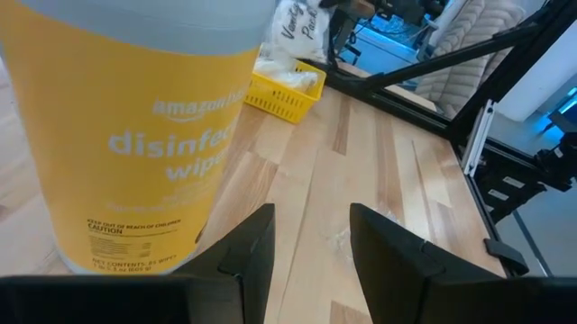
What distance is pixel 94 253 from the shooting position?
0.579 feet

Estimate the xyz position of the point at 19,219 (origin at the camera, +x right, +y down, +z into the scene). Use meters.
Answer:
(-0.204, 0.041, 0.218)

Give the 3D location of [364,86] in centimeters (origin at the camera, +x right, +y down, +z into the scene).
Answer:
(15.2, -16.0, 59.8)

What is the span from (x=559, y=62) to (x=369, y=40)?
2124mm

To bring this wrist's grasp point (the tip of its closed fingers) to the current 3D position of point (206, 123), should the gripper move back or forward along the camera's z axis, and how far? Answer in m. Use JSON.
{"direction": "forward", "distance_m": 0.024}

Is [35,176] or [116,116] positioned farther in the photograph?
[35,176]

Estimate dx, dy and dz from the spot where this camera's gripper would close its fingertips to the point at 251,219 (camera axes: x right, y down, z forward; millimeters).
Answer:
(-22, -3, -21)

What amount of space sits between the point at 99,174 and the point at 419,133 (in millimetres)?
577

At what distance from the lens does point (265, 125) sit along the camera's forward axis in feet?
1.380

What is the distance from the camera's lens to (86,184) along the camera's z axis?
137 millimetres

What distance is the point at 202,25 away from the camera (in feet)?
0.327

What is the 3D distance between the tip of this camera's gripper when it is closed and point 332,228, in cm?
22.1

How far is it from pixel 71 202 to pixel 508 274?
1.534 ft

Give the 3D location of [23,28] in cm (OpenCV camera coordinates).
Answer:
(-8.5, -4.4, 9.2)

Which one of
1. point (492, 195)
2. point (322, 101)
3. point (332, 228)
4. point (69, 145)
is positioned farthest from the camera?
point (492, 195)

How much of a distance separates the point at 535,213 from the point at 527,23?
8.469 feet

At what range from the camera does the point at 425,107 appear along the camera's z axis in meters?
0.704

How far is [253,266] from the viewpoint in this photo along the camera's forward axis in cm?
6.5

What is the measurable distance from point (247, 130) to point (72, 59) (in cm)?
30.1

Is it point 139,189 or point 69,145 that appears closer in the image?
point 69,145

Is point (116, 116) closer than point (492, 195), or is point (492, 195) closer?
point (116, 116)

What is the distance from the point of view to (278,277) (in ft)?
0.843

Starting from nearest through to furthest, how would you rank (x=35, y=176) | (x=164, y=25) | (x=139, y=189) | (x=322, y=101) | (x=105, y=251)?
(x=164, y=25) < (x=139, y=189) < (x=105, y=251) < (x=35, y=176) < (x=322, y=101)

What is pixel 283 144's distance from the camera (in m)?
0.403

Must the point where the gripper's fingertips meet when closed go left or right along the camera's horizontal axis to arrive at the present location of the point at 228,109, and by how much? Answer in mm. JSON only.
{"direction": "left", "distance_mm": 40}

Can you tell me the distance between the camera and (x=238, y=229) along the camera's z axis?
0.080 meters

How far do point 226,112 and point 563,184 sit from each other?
0.784 metres
